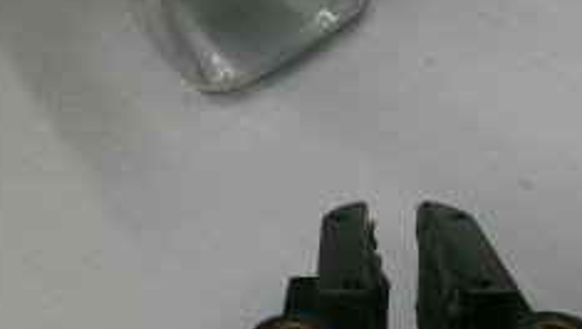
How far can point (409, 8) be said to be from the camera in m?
0.190

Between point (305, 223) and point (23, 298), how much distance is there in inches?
3.25

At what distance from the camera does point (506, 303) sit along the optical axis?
0.063 metres

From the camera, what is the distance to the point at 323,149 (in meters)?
0.165

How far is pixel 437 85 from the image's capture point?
0.556ft

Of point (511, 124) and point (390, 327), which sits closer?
point (390, 327)

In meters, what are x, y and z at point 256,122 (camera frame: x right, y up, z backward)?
(-0.011, 0.013, -0.176)

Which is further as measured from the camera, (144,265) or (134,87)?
(134,87)

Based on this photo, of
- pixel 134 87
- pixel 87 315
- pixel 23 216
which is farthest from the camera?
pixel 134 87

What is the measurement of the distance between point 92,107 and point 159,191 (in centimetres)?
4.6

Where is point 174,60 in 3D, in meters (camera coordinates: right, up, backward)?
(-0.040, 0.036, -0.198)

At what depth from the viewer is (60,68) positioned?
0.207m

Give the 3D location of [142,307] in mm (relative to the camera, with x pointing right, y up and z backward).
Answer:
(-40, -39, -149)

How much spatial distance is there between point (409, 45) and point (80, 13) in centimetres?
12.8

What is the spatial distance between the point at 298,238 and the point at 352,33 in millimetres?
78

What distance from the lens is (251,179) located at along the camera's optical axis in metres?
0.165

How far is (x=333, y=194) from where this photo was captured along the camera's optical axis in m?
0.156

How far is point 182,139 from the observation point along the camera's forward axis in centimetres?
17.8

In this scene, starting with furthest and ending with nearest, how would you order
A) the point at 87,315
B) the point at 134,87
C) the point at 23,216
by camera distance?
the point at 134,87 > the point at 23,216 > the point at 87,315

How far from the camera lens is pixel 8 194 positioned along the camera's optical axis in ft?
0.588

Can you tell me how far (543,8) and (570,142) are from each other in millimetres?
54

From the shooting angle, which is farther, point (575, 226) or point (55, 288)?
point (55, 288)

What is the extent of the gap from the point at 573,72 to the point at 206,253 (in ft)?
0.406
